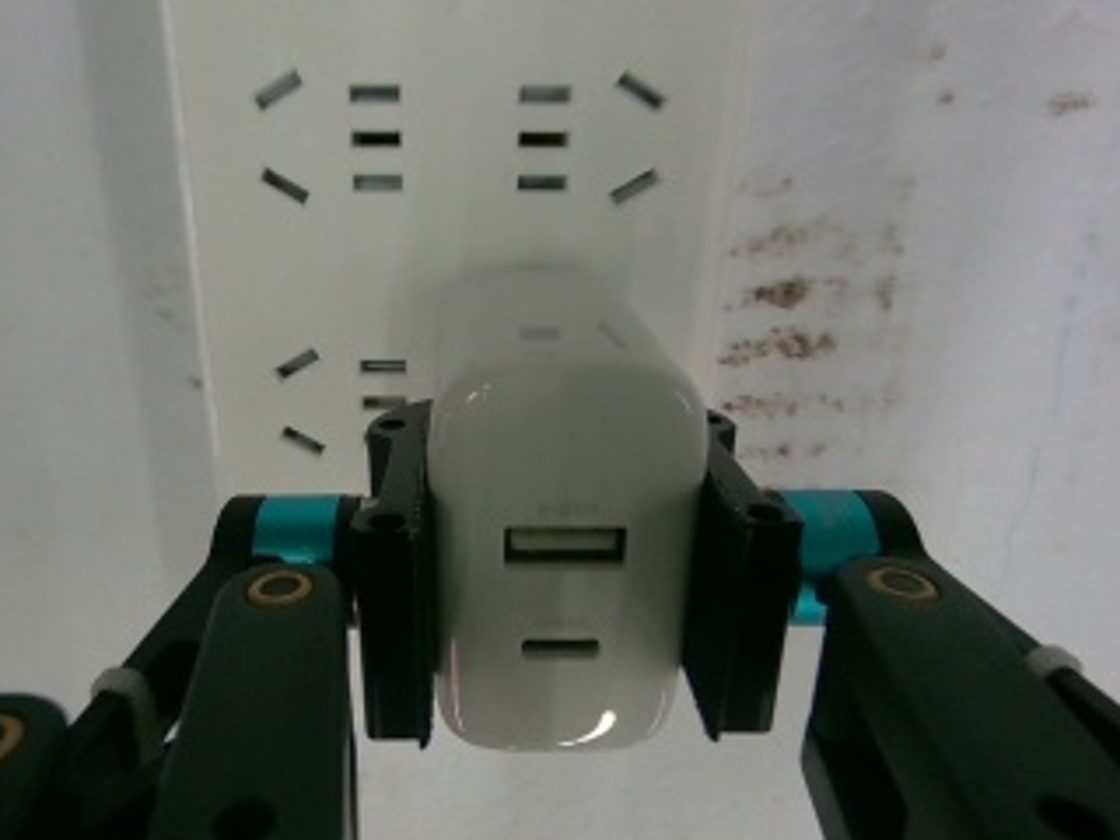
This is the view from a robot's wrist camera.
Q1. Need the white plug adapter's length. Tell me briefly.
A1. About 0.068 m, I think.

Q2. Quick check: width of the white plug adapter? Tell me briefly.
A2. About 0.029 m, judging by the image.

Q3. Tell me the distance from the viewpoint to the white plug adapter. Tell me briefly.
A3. 0.079 m from the camera.

